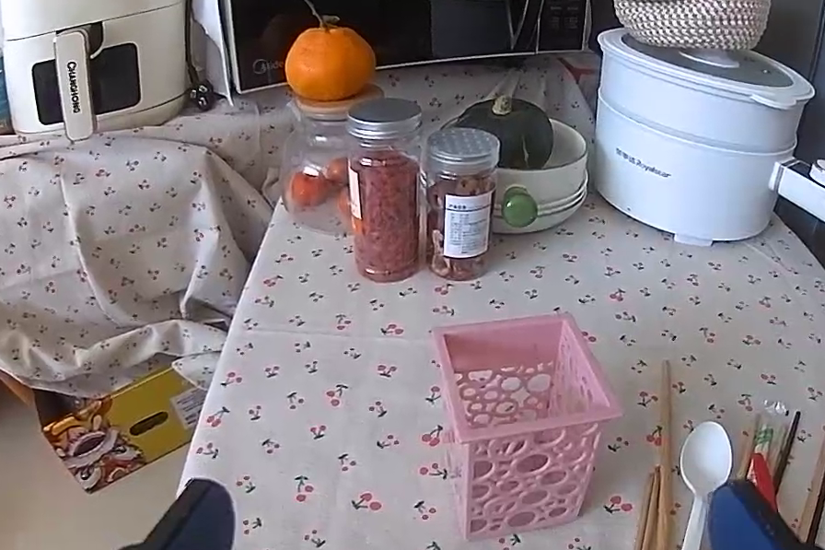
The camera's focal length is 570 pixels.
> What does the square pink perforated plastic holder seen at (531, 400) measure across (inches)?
3.0 inches
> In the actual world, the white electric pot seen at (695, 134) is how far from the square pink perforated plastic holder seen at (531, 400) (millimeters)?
305 millimeters
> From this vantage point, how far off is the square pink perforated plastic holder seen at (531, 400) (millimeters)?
336 millimeters
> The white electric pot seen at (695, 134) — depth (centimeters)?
46.6 centimeters
